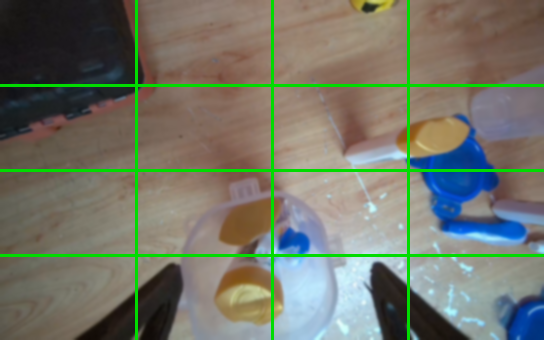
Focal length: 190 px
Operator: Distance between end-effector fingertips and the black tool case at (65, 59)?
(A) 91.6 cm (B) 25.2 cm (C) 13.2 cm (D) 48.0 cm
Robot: (B) 25.2 cm
